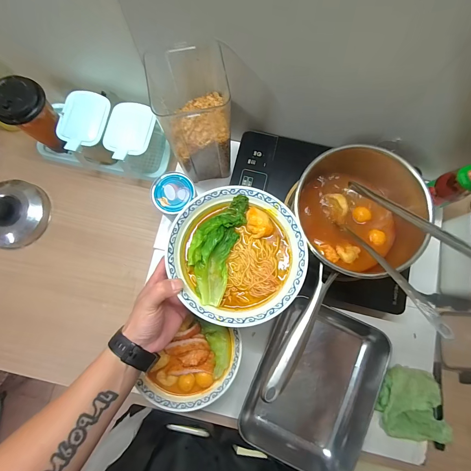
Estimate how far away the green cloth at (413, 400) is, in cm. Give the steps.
Endpoints: (413, 368), (413, 441)
Actual size: about 12.8 cm
Size in the image = 441 - 368 = 73 px
Focal length: about 270 px
Distance = focal length * actual size / size in the image = 270 * 12.8 / 73 = 47.3 cm
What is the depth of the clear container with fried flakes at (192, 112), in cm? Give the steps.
Endpoints: (181, 46), (203, 180)
Actual size: about 23.3 cm
Size in the image = sqrt((203 - 181)^2 + (180 - 46)^2) = 136 px
Distance = focal length * actual size / size in the image = 270 * 23.3 / 136 = 46.3 cm
